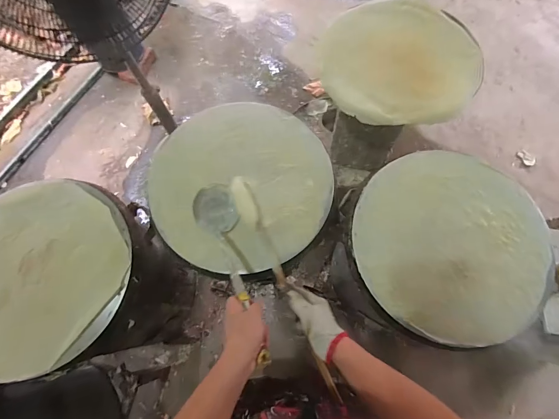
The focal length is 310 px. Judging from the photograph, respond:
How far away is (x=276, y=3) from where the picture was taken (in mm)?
2086

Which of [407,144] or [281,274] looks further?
[407,144]

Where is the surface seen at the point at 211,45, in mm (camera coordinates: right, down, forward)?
(-409, -984, 1894)

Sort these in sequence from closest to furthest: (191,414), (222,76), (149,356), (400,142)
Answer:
(191,414) → (149,356) → (400,142) → (222,76)

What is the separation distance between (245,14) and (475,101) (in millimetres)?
1500

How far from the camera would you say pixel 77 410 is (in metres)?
0.794

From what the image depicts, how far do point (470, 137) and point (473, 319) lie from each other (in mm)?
1370

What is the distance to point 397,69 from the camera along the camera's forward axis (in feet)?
2.459

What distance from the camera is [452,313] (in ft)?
1.949

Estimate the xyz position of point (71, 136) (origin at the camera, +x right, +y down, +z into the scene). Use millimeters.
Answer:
(-1091, -381, 1648)

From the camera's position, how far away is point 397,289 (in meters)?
0.616

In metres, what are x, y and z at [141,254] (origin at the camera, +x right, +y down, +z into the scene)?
(-0.303, 0.098, 0.694)

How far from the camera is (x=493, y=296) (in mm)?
589

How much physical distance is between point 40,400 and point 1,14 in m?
0.841

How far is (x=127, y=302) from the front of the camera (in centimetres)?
62.2

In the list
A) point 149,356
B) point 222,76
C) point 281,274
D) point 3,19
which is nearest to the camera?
point 281,274

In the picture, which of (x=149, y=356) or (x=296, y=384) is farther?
(x=149, y=356)

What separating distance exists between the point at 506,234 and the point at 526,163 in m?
1.279

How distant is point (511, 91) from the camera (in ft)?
5.620

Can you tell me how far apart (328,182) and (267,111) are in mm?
243

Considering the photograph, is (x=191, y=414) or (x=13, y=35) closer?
(x=191, y=414)

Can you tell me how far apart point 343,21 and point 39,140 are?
173.3 cm

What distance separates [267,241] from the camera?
62.4 cm
